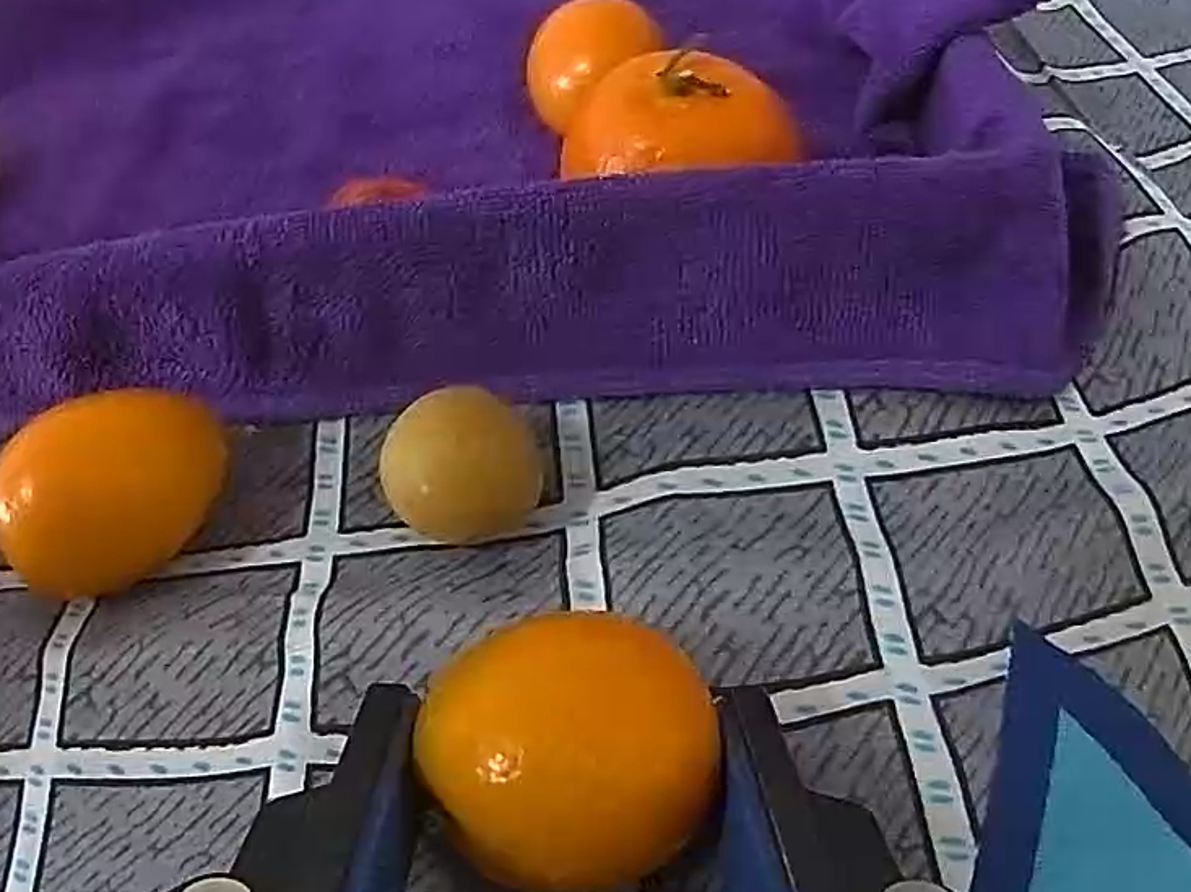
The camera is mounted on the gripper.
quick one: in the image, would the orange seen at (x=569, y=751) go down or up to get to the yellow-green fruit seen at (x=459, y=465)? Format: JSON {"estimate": "up"}
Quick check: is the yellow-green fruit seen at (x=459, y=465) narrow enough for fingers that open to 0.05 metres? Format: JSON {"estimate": true}
